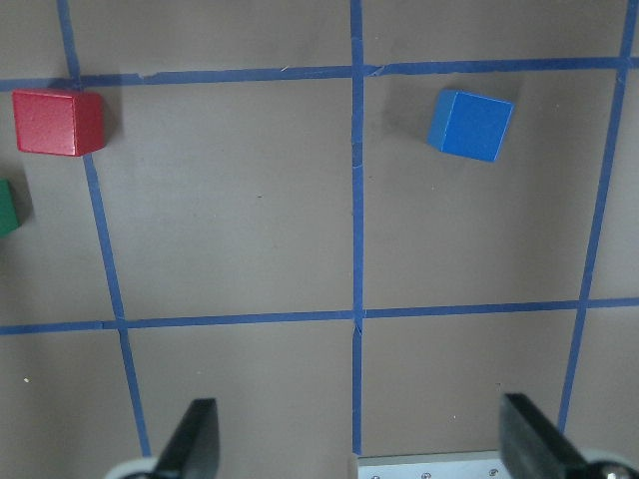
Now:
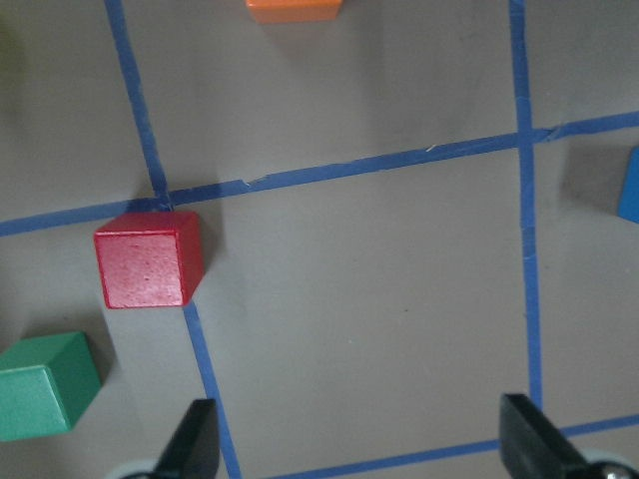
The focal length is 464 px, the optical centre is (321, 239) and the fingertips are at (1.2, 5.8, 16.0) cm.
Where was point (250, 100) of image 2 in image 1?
[147, 12]
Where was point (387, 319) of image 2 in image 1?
[245, 202]
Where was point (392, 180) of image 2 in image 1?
[253, 89]
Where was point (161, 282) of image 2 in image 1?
[59, 135]
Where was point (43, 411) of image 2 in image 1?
out of view
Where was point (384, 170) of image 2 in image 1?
[247, 81]
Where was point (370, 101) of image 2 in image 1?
[239, 25]
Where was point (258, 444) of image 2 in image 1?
[138, 291]
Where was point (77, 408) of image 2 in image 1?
out of view
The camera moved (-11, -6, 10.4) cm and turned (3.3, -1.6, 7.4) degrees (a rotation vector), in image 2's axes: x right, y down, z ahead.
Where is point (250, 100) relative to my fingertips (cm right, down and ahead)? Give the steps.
Same point in image 1: (147, 12)
Lens distortion: small
With the camera's turn undone = (147, 12) rotated by (-3.3, 1.6, -7.4) degrees = (141, 69)
Disparity in x = 141 - 250 = -109 px
Pixels from centre = 141 - 321 = -180 px
Depth = (focal length × move right - pixels from centre × move ahead) / disparity = (464 × (-11) - (-180) × 10.4) / (-109) = (-5104 - (-1872)) / (-109) = -3232 / (-109) = 29.7 cm
Right of the camera = (x - centre x) × depth / focal length = (250 - 321) × 29.7 / 464 = -4.5 cm
Down from the camera = (y - centre y) × depth / focal length = (100 - 239) × 29.7 / 464 = -8.9 cm
From the fingertips = (right, down, depth) - fingertips = (-4.5, -8.9, 29.7) - (1.2, 5.8, 16.0) = (-5.7, -14.7, 13.7) cm
If I closed now, would that point be between the fingertips? no
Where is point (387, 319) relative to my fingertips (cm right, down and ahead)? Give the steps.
Same point in image 1: (245, 202)
Lens distortion: small
With the camera's turn undone = (245, 202) rotated by (-3.3, 1.6, -7.4) degrees = (256, 238)
Disparity in x = 256 - 387 = -131 px
Pixels from centre = 256 - 321 = -65 px
Depth = (focal length × move right - pixels from centre × move ahead) / disparity = (464 × (-11) - (-65) × 10.4) / (-131) = (-5104 - (-676)) / (-131) = -4428 / (-131) = 33.8 cm
Right of the camera = (x - centre x) × depth / focal length = (387 - 321) × 33.8 / 464 = 4.8 cm
Down from the camera = (y - centre y) × depth / focal length = (319 - 239) × 33.8 / 464 = 5.8 cm
From the fingertips = (right, down, depth) - fingertips = (4.8, 5.8, 33.8) - (1.2, 5.8, 16.0) = (3.6, 0.0, 17.8) cm
If I closed now, would that point be between the fingertips? no
